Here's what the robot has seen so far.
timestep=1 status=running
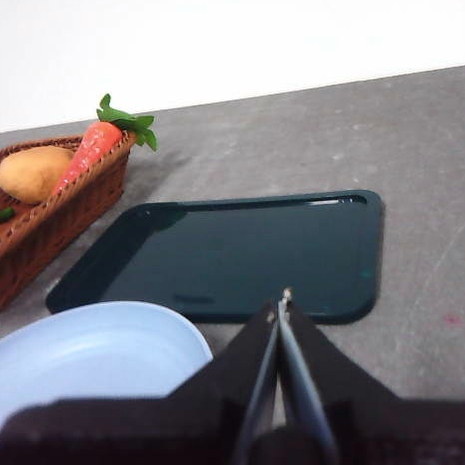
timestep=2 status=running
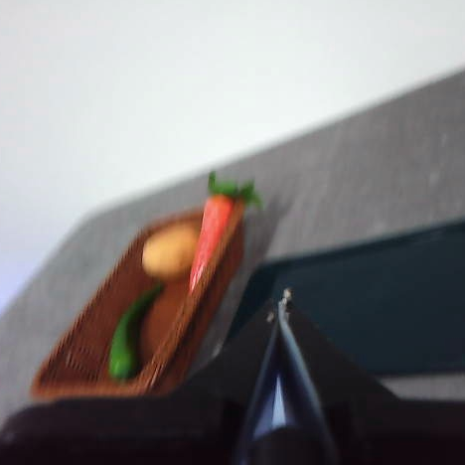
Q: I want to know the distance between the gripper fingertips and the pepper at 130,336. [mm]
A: approximately 437 millimetres
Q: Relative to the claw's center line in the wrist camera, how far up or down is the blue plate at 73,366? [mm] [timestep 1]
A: down: 130 millimetres
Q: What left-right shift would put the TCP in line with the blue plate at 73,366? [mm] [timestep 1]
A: left: 141 millimetres
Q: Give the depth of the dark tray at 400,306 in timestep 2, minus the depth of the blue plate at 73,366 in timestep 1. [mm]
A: 77 millimetres
